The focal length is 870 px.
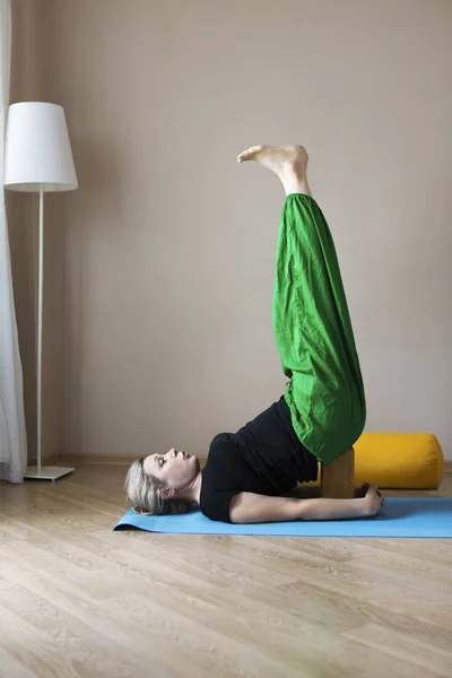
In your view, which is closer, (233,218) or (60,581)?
(60,581)

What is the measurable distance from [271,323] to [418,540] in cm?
188

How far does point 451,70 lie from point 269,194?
1123 mm

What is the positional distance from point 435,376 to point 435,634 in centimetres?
263

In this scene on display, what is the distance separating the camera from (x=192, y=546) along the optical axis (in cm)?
289

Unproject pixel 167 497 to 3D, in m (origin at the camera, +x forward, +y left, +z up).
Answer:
(3.25, 0.22, -0.59)

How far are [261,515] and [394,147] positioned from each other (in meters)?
2.25

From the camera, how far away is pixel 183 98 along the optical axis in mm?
4613

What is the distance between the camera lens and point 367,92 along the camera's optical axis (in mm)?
4508

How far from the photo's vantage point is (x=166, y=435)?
4652 mm

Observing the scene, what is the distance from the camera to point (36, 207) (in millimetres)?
4559

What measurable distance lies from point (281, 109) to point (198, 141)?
47 centimetres

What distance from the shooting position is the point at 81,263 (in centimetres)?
469

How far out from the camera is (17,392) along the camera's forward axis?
413 centimetres

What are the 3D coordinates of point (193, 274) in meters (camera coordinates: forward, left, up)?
(4.63, 0.17, 0.35)

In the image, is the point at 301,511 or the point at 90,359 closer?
the point at 301,511

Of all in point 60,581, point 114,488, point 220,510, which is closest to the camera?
point 60,581

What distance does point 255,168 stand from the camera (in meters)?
4.59

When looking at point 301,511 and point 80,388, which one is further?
point 80,388

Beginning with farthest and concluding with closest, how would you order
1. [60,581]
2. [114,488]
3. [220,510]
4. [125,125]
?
[125,125] > [114,488] > [220,510] > [60,581]

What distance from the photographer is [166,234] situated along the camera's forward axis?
183 inches

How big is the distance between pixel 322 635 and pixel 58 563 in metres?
1.00

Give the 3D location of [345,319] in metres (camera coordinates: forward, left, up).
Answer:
(3.28, -0.45, 0.07)
